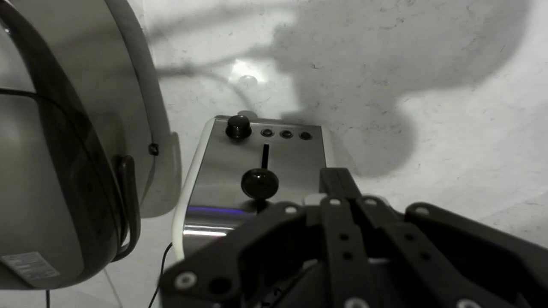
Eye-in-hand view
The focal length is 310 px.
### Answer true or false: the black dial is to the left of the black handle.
false

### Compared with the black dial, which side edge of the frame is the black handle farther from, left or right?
right

